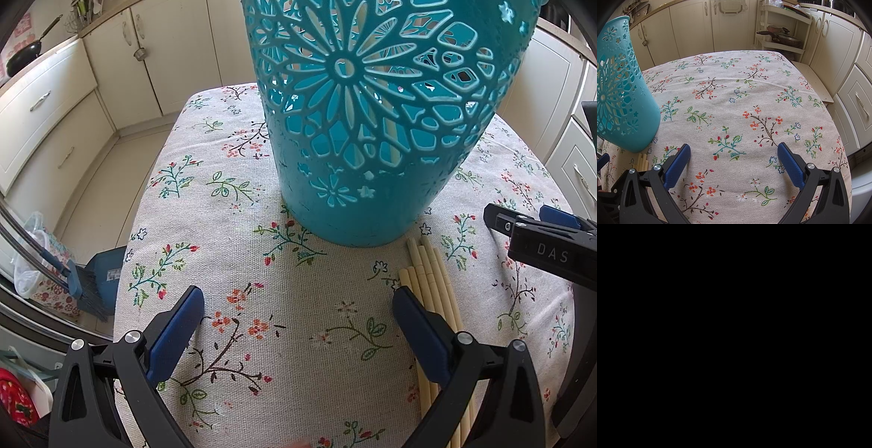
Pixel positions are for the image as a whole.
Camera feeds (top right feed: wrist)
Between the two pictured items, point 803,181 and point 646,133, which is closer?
point 803,181

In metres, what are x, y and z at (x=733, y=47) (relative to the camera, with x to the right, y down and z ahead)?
(-0.011, -0.627, 0.821)

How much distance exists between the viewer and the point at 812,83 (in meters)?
0.454

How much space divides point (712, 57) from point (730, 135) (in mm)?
209

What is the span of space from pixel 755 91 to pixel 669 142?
0.145 meters

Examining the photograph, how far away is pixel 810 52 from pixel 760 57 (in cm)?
65.8

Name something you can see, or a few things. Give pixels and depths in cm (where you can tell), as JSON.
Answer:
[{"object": "lidded pan", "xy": [784, 39], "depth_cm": 51.7}, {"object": "holder", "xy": [619, 90]}]

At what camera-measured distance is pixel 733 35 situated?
0.721 metres

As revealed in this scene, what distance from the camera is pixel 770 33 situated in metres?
0.504

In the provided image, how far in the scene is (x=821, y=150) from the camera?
104mm

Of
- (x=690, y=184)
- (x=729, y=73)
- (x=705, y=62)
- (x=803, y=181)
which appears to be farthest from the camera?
(x=705, y=62)

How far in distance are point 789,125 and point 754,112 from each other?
5.2 cm

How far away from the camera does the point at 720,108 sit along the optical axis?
5.75 inches

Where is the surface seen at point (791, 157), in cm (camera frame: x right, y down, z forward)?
(5.1, 3.7, 7.9)

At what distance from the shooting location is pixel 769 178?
0.308 feet

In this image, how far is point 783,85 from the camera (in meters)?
0.171

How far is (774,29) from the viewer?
1.821 feet

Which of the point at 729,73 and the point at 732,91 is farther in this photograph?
the point at 729,73
